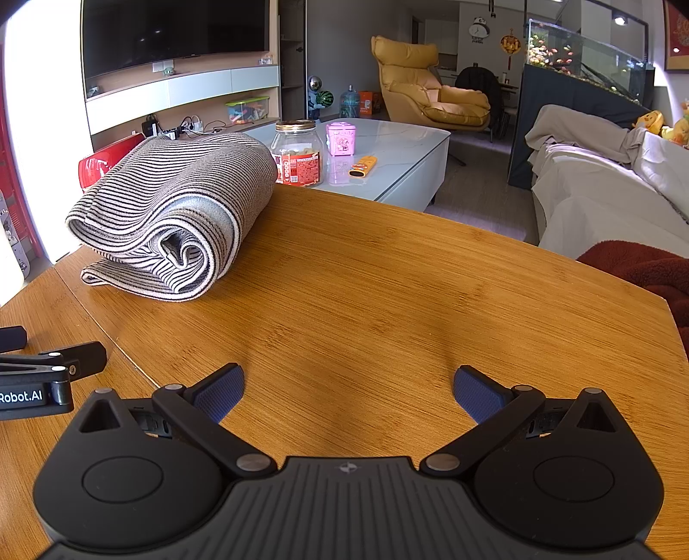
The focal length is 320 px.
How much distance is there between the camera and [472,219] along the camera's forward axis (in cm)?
148.0

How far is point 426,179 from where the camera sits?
105.5 centimetres

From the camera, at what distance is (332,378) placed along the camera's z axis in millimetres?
158

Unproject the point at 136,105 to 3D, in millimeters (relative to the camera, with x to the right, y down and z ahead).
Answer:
(-1285, -1141, 1393)

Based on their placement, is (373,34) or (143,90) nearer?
(143,90)

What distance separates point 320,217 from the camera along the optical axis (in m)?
0.297

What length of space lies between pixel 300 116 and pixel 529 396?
3304 mm

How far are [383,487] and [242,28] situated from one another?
2.842 meters

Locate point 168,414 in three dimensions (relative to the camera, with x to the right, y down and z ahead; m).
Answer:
(-0.045, 0.030, 0.068)

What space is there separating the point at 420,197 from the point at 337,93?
3115mm

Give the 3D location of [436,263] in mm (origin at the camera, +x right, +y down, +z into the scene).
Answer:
(67, -23, 238)

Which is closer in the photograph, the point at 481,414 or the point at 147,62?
the point at 481,414

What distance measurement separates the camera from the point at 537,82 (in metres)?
1.445

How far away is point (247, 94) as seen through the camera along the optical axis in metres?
2.293

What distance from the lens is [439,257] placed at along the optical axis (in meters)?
0.244

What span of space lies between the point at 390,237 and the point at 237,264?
12.7cm

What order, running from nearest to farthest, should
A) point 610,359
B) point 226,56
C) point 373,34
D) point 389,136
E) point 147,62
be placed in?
point 610,359 → point 389,136 → point 147,62 → point 226,56 → point 373,34

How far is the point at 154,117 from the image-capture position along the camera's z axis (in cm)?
169.5

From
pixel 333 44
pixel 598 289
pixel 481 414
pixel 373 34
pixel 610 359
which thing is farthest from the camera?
pixel 373 34

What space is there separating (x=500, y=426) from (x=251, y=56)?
2.914 metres

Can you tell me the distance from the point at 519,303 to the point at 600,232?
52.9 centimetres

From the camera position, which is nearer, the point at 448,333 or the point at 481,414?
the point at 481,414

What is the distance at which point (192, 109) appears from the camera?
6.452 ft
